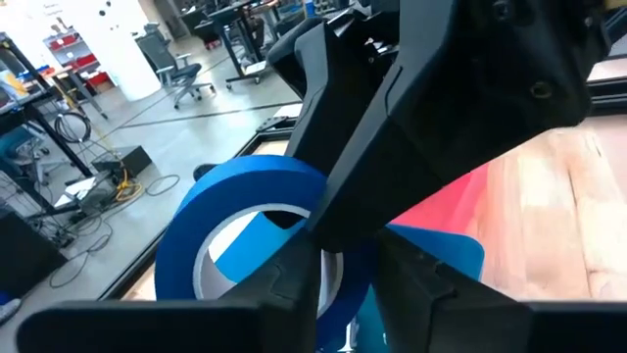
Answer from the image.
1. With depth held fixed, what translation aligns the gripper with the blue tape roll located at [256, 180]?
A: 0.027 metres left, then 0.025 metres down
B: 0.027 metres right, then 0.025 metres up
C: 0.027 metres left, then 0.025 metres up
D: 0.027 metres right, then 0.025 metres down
C: 0.027 metres left, then 0.025 metres up
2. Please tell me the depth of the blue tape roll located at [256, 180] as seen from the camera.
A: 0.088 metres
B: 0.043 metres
A: 0.088 metres
